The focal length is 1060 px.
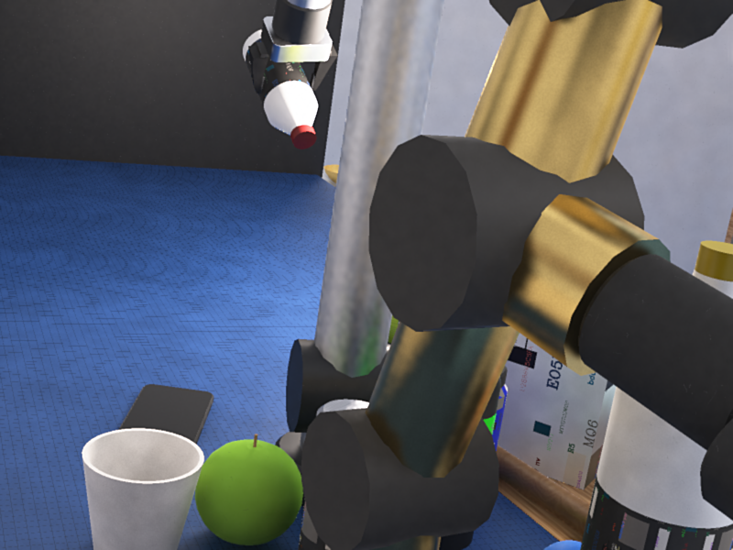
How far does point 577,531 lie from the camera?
0.90 metres

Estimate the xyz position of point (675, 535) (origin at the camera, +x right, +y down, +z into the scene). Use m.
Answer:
(0.179, 0.151, 0.613)

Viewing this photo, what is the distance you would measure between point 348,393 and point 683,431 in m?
0.48

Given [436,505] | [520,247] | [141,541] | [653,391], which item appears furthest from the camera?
[141,541]

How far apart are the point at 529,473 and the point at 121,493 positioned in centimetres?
38.4

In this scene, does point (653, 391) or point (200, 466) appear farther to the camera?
point (200, 466)

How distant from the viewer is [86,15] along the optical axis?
6.564 ft

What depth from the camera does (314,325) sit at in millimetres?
1332

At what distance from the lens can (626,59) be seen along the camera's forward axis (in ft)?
1.54

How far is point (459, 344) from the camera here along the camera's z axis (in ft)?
1.90

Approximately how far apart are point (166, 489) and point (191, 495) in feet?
0.11

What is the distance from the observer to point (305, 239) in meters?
1.74

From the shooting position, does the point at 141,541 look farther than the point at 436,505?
Yes

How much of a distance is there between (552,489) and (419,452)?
346mm

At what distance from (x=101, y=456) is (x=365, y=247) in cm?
25.5

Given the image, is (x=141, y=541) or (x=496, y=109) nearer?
(x=496, y=109)

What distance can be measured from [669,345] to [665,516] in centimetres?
24.5

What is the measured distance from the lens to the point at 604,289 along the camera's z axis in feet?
1.39

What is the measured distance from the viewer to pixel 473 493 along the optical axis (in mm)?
650

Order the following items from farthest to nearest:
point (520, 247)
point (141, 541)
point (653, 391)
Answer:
point (141, 541)
point (520, 247)
point (653, 391)

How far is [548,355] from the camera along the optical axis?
0.98 metres

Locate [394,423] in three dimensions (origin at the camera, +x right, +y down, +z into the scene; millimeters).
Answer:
(16, 87, 618)

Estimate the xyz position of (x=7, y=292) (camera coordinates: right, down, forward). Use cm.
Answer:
(-43.6, 2.2, 129.0)
